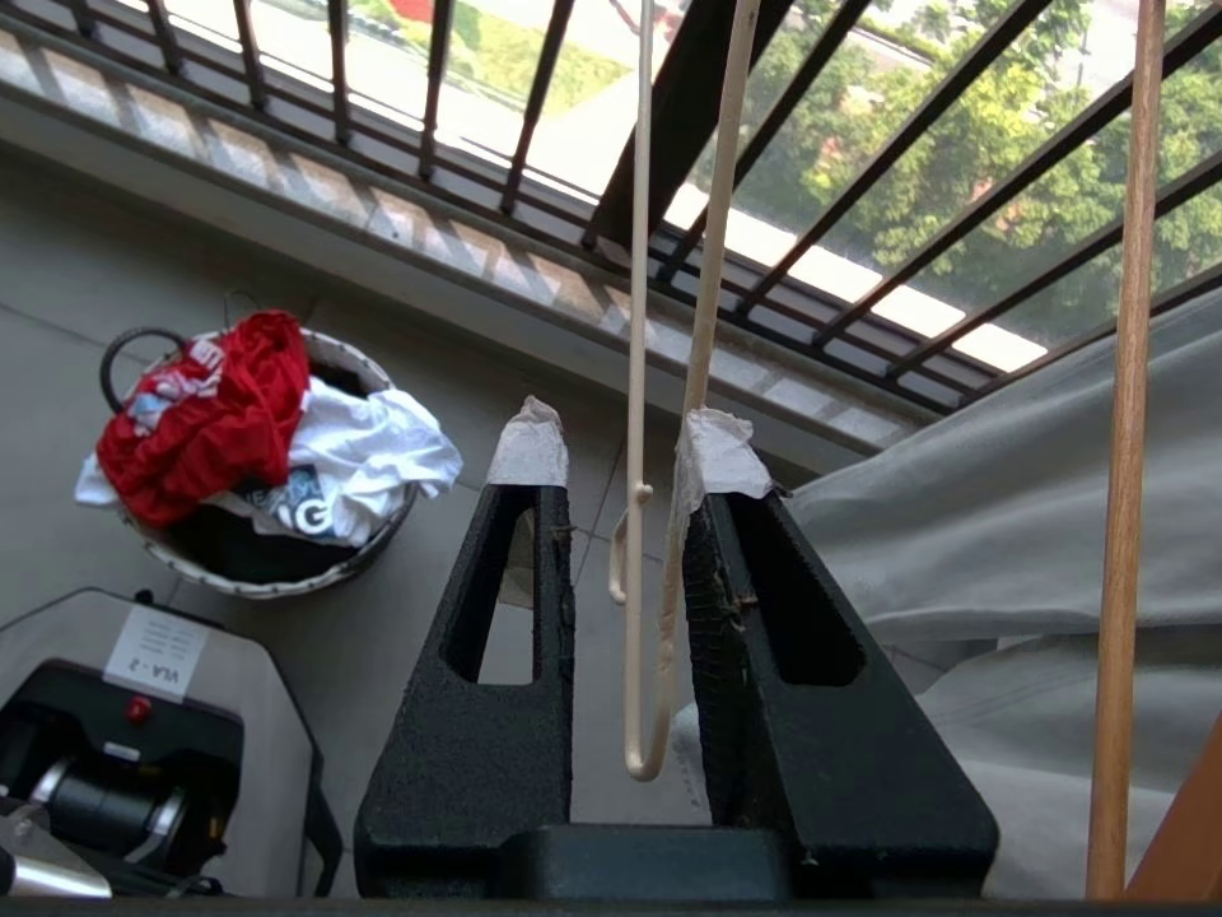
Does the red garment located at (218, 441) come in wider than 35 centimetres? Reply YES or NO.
NO

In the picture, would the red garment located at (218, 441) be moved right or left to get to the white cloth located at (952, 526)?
right

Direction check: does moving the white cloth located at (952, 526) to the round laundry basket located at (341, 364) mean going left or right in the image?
left

